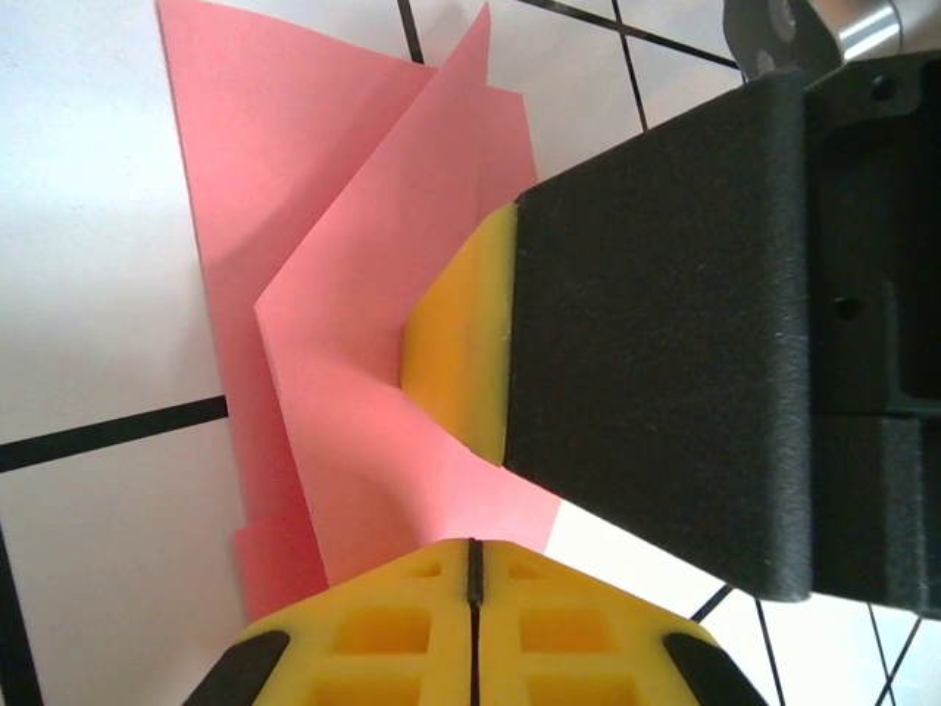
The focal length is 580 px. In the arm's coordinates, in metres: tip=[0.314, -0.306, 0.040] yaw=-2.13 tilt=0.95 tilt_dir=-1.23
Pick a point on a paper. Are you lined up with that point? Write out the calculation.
Paper: at (338, 294)
Going straight down, the gripper lands at: (476, 568)
Offset right in the picture: about -0.011 m
Offset up in the picture: about 0.052 m
Picture right, in the arm's axes = (cos(yaw), sin(yaw)) = (cos(-2.13), sin(-2.13)) = (-0.531, -0.848)
Picture up, in the arm's axes = (-sin(yaw), cos(yaw)) = (0.848, -0.531)
Move = offset right * picture right + offset up * picture up = -0.011 * (-0.531, -0.848) + 0.052 * (0.848, -0.531) = (0.050, -0.018) m
Goal = tip + move = (0.314, -0.306) + (0.050, -0.018) = (0.364, -0.324) m
Length of the move = sqrt(0.050^2 + (-0.018)^2) = 0.053 m
Lined up (within 0.02 m)? 0.053 >= 0.02, so no
